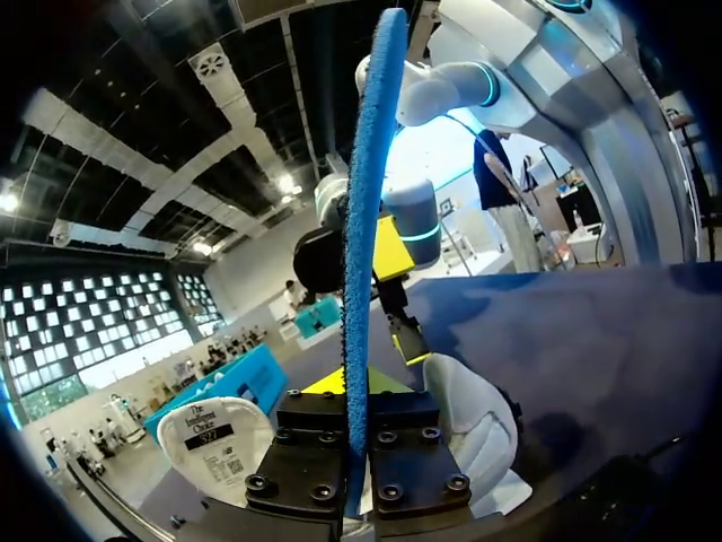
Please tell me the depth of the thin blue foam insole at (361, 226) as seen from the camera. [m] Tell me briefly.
Approximately 0.06m.
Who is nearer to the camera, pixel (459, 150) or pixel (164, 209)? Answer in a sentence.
I'd say pixel (459, 150).
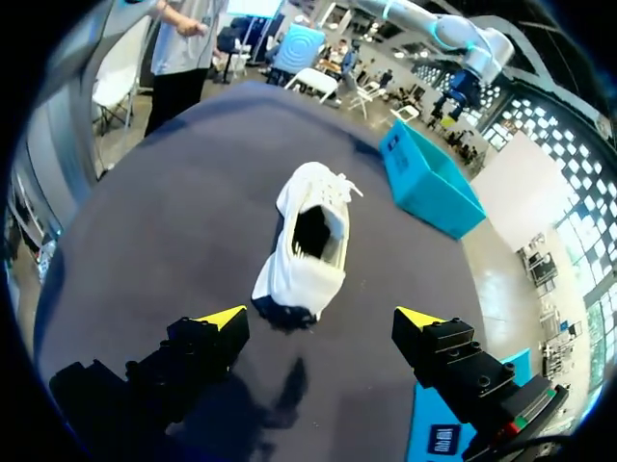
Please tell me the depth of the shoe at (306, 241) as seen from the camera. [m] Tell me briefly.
Approximately 0.26m.
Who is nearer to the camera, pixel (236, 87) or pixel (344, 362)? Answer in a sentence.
I'd say pixel (344, 362).
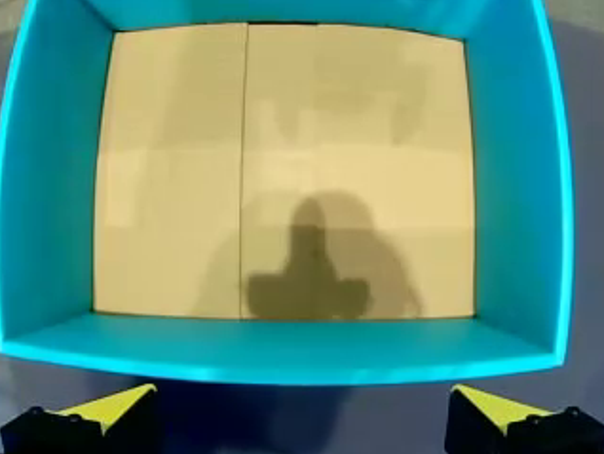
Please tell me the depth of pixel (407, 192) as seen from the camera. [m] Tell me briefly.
Approximately 0.34m.
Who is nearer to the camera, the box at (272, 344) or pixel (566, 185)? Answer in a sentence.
I'd say pixel (566, 185).
